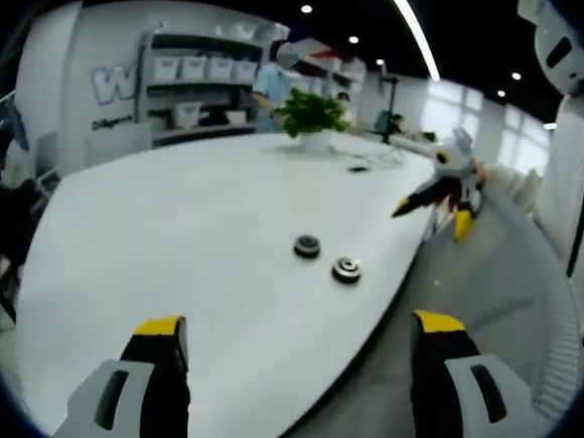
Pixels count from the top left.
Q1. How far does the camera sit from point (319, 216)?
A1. Depth: 17.7 inches.

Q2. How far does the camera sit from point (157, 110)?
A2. Depth: 77.7 inches.

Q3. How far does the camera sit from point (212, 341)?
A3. Depth: 7.5 inches.

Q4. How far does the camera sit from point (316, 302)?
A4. Depth: 10.0 inches.

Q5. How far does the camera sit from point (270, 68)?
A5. Depth: 65.2 inches.

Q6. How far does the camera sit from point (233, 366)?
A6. Depth: 6.7 inches.

